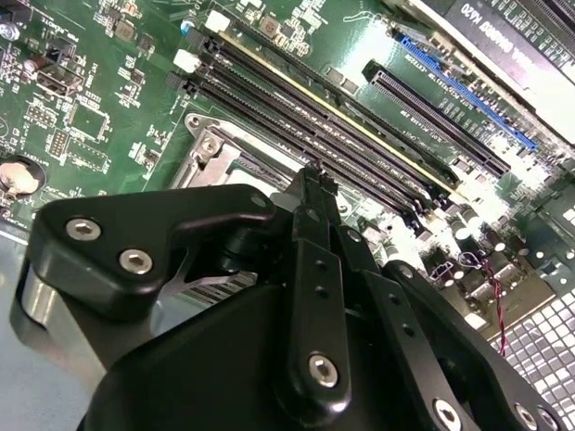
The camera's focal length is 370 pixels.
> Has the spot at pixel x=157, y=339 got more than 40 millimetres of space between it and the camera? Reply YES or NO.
YES
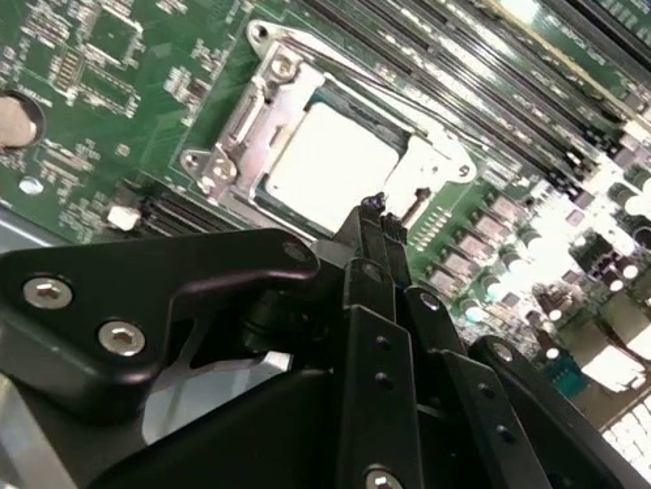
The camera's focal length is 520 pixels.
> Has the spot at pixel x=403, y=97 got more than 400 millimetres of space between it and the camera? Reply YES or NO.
NO
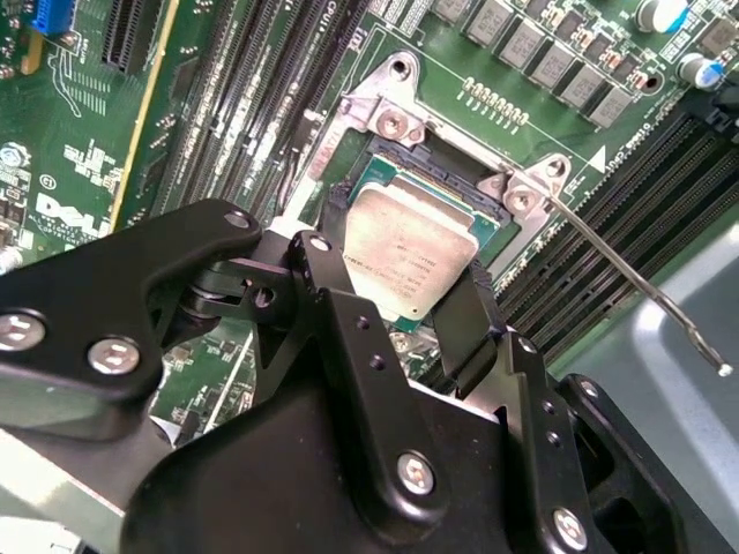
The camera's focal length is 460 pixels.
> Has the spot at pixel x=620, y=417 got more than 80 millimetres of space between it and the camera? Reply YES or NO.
YES
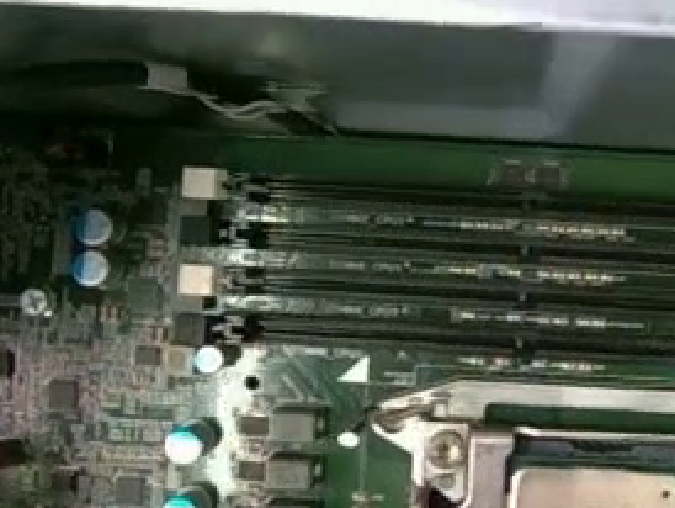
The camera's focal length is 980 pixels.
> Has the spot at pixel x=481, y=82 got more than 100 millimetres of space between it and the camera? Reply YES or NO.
YES
